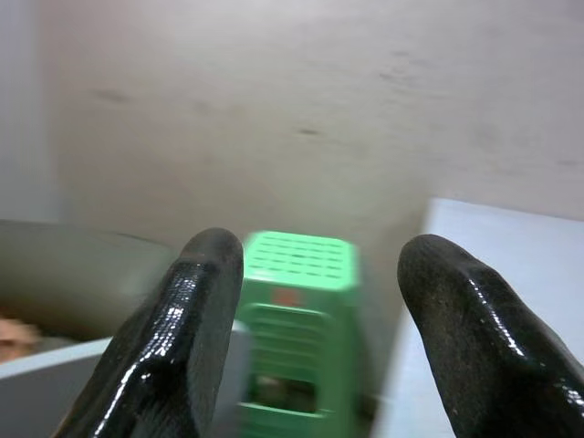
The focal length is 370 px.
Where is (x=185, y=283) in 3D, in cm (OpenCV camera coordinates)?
(-2.0, 1.1, 6.7)

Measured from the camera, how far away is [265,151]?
102.7 cm

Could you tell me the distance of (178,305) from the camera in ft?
0.204

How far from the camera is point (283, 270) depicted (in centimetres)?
79.2

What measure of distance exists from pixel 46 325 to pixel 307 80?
844 millimetres

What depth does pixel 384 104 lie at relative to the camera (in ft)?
2.913

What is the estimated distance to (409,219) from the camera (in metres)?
0.940

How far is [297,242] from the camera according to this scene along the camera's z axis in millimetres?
901

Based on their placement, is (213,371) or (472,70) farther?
(472,70)

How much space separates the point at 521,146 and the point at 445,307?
0.929 m

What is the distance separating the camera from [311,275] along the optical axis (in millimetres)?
791

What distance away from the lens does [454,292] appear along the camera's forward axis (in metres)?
0.073

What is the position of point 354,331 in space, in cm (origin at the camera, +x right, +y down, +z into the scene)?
(13.1, 24.3, 80.8)

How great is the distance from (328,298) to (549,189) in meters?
0.576

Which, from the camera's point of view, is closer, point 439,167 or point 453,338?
point 453,338

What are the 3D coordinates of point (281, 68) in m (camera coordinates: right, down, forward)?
(-0.035, -0.394, 0.940)

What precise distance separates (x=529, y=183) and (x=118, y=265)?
973 mm

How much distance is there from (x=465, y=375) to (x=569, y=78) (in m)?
1.000

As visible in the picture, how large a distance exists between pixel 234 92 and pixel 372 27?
0.396 metres

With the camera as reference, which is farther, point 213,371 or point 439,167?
point 439,167

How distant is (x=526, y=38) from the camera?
0.812 metres
